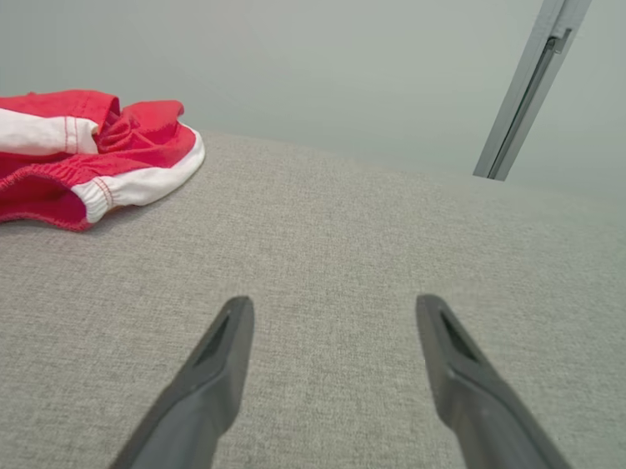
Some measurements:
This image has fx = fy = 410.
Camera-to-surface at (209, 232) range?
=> The camera is 26 cm from the surface at (209, 232).
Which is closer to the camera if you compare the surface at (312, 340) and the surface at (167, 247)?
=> Pretty sure it's the surface at (312, 340).
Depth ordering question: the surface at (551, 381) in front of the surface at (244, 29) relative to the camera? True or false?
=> True.
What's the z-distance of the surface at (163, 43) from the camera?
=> It's about 66 cm away.
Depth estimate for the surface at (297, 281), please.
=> About 23 cm.
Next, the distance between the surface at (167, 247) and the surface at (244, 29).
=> That's roughly 51 cm.
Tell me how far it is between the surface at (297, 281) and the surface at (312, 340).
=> Approximately 4 cm.
